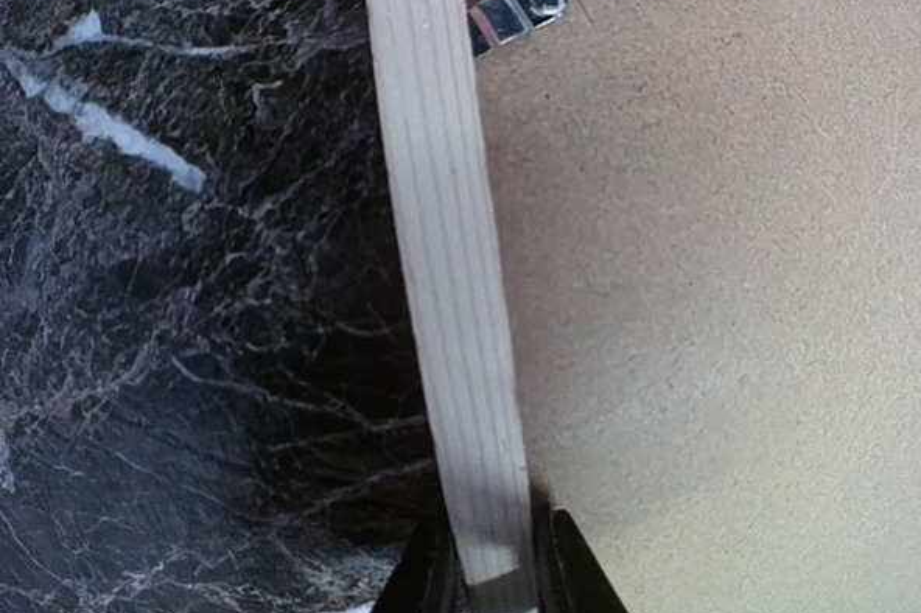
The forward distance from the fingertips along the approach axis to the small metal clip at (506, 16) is 3.6 cm.
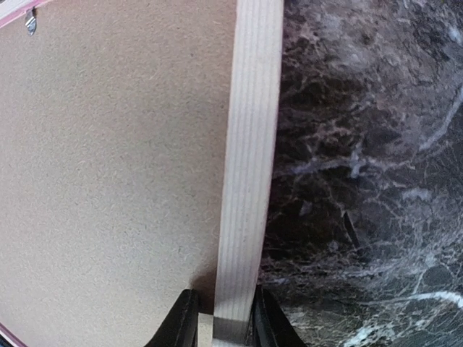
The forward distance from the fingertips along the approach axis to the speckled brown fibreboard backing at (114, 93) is 3.5 cm.
